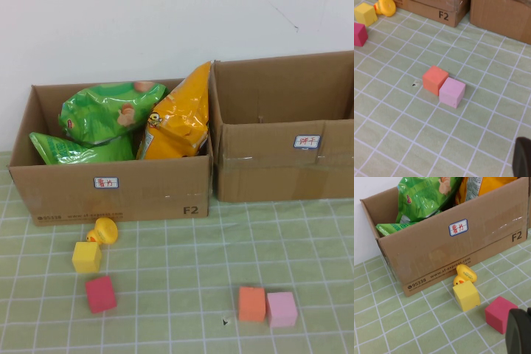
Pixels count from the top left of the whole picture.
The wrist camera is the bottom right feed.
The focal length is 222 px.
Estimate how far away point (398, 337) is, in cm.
41.1
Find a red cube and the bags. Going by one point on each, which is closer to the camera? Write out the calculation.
Red cube: pixel (500, 313), depth ~ 35.7 cm
Bags: pixel (423, 195), depth ~ 50.0 cm
Depths: 35.7 < 50.0
Closer to the camera: red cube
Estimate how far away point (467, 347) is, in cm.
36.7
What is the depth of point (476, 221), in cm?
43.2
